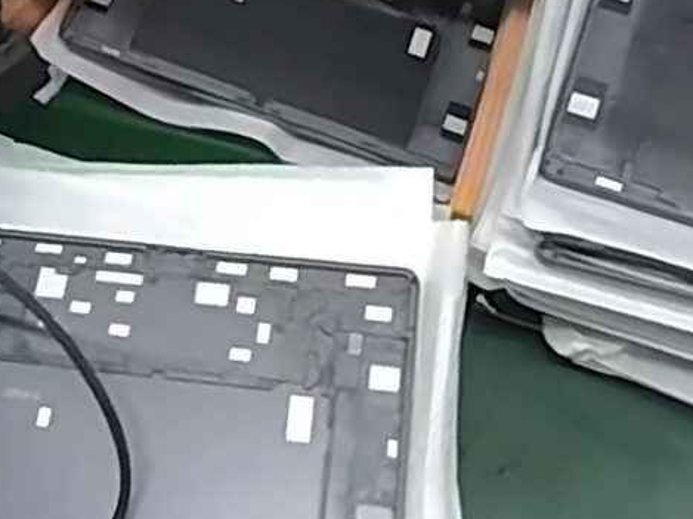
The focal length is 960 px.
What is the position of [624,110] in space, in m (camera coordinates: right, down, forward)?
(0.130, -0.071, 0.468)

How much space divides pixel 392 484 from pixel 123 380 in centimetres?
13.0

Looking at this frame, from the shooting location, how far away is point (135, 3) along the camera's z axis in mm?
581

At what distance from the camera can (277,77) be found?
0.585 m

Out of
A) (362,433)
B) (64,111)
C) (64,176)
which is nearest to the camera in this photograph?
(362,433)

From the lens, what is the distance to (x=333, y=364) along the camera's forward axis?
445mm

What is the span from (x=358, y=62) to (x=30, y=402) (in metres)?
0.294

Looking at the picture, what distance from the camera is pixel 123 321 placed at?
44.9cm

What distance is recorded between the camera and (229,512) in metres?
0.420

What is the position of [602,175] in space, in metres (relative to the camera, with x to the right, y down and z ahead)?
(0.117, -0.039, 0.455)

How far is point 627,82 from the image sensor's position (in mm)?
472

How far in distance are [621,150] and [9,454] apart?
314 millimetres

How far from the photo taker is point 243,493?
42.3cm

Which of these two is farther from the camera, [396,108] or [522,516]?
[396,108]

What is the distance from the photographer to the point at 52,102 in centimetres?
58.7

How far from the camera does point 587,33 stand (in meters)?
0.479

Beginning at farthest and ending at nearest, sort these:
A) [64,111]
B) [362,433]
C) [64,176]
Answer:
[64,111], [64,176], [362,433]

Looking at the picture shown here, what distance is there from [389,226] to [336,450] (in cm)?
11.3

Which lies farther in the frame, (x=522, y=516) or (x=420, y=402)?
(x=522, y=516)

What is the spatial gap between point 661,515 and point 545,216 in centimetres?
17.5

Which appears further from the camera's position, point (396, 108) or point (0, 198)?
point (396, 108)

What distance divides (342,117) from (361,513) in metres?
0.253

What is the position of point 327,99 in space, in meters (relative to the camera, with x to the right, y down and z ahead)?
(-0.012, -0.097, 0.586)
